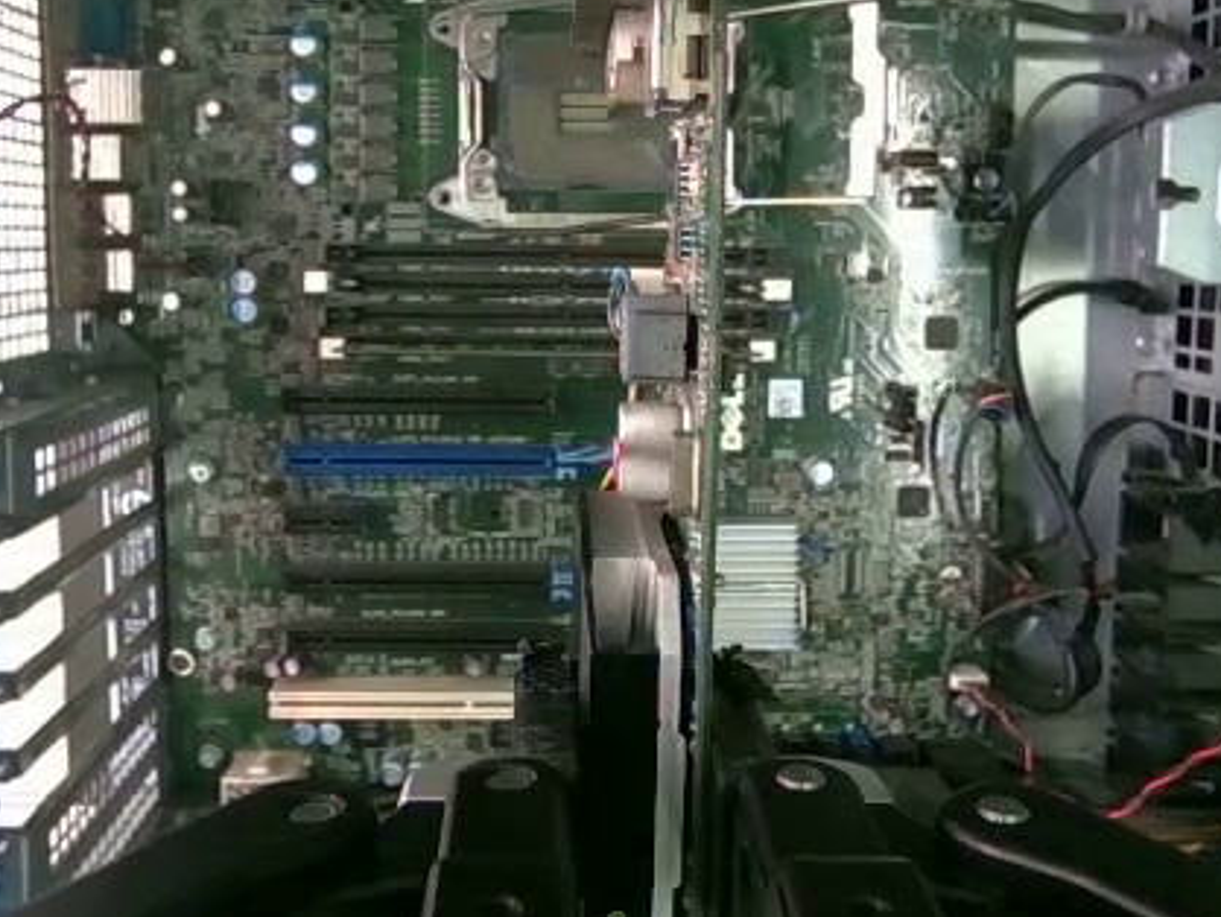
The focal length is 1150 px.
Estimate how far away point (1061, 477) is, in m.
0.404
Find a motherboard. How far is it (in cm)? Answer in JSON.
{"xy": [404, 202], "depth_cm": 38.2}
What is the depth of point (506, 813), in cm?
9.8
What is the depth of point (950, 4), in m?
0.379
